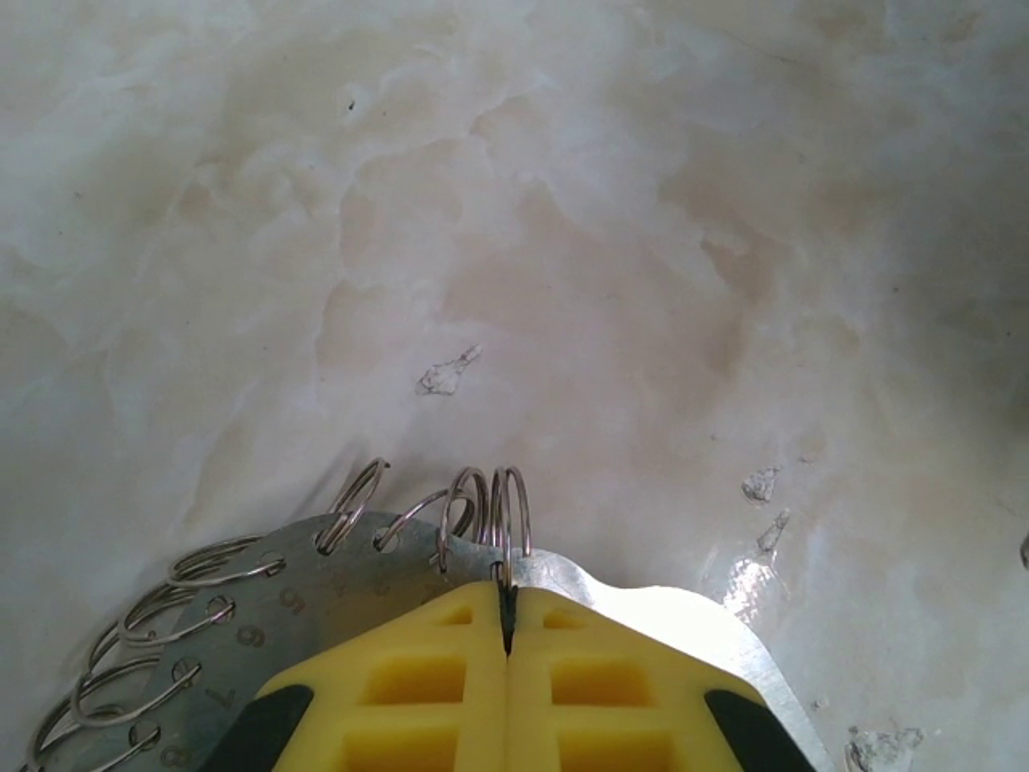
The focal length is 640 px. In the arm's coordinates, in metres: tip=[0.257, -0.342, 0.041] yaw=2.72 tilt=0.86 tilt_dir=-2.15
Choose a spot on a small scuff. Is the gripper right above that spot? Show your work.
Small scuff: at (865, 743)
Where the gripper would land: (482, 627)
Gap right in the picture ≈ 0.075 m
Gap up in the picture ≈ -0.021 m
Picture right, in the arm's axes = (cos(yaw), sin(yaw)) = (cos(2.72), sin(2.72)) = (-0.912, 0.409)
Picture up, in the arm's axes = (-sin(yaw), cos(yaw)) = (-0.409, -0.912)
Move = gap right × picture right + gap up × picture up = 0.075 × (-0.912, 0.409) + (-0.021) × (-0.409, -0.912) = (-0.060, 0.050) m
Goal = tip + move = (0.257, -0.342) + (-0.060, 0.050) = (0.197, -0.292) m
Length of the move = √((-0.060)² + 0.050²) = 0.078 m
Lined up (within 0.02 m)? 0.078 ≥ 0.02, so no
